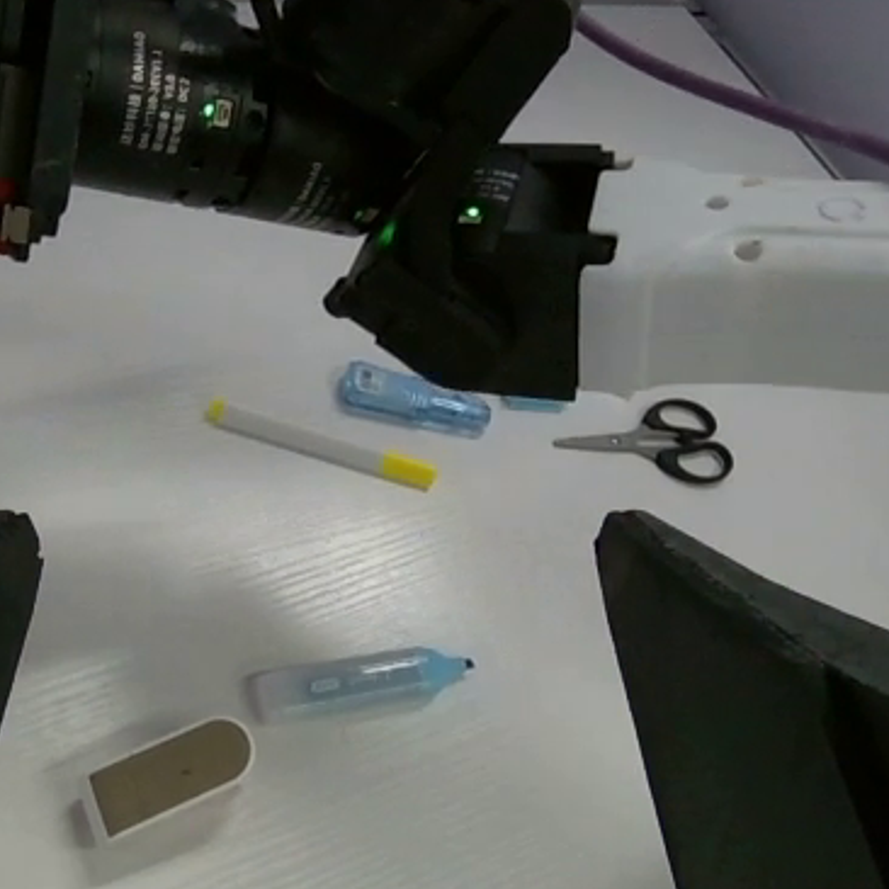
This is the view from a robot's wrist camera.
A curtain drawn across the picture starting from the left side would cover which first, the white arm segment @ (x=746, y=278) or the yellow cap @ (x=401, y=470)?
(1) the white arm segment
(2) the yellow cap
=> 2
If my eyes are on the yellow cap @ (x=401, y=470) and I'm where the camera is, should I glance left or right to spot the white arm segment?
(1) right
(2) left
=> 1
Would the camera flash's light be weaker by the time it reached the yellow cap @ (x=401, y=470) than at the white arm segment?
(1) no
(2) yes
=> 2
